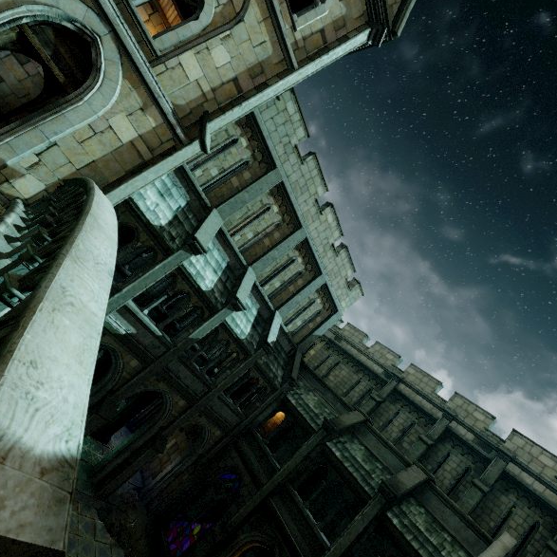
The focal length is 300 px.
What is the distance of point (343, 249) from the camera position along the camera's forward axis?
57.1ft

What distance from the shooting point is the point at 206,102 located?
9.17 metres

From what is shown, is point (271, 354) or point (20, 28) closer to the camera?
point (20, 28)

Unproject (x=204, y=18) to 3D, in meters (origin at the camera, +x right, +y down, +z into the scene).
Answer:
(-2.03, -7.14, 8.49)

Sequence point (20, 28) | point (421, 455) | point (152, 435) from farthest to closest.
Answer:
point (421, 455)
point (152, 435)
point (20, 28)

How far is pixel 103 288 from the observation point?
2.00m

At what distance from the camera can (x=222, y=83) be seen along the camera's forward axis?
30.2 ft

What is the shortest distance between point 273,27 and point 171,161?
5252 millimetres

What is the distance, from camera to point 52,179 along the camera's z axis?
25.5 feet

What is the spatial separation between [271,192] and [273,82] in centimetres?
482

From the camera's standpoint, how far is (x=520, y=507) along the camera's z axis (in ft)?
42.9

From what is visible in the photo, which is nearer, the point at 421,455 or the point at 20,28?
the point at 20,28

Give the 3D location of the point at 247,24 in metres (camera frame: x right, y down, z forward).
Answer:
(-0.91, -7.45, 9.03)

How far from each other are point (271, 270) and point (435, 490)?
11.7 m

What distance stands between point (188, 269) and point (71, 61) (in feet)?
21.7

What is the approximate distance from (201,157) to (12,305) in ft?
35.8

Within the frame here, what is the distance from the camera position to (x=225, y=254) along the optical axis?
45.4ft

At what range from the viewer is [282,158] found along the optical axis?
44.4ft

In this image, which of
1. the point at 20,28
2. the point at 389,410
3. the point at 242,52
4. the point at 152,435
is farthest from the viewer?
the point at 389,410

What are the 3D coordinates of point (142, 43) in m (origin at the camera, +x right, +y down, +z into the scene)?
(-3.52, -6.09, 8.02)

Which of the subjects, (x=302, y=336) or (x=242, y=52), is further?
(x=302, y=336)

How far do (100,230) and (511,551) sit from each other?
61.7 feet

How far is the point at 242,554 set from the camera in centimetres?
1571
